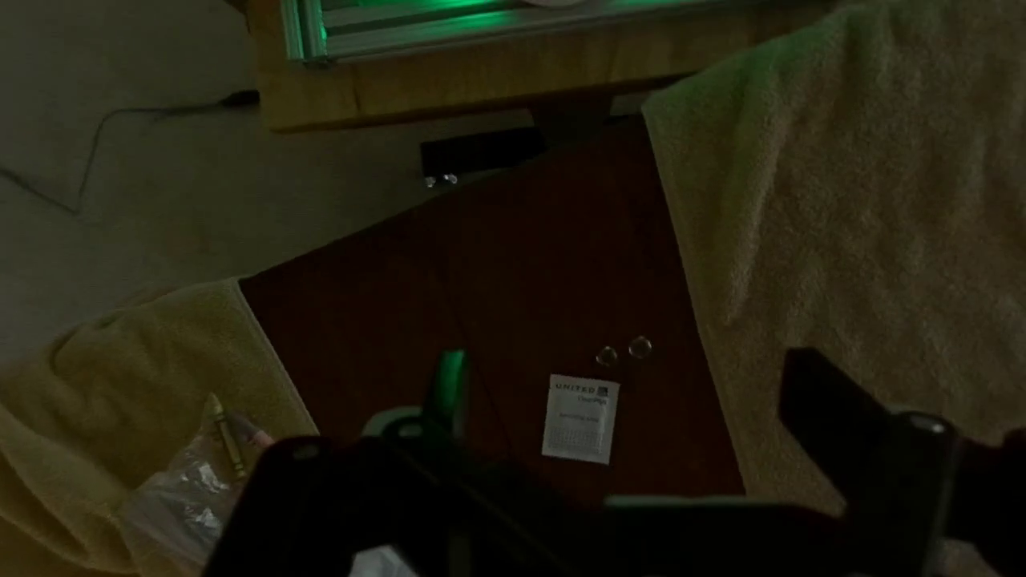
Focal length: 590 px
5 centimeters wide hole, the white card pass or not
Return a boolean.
false
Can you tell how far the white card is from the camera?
54.9 centimeters
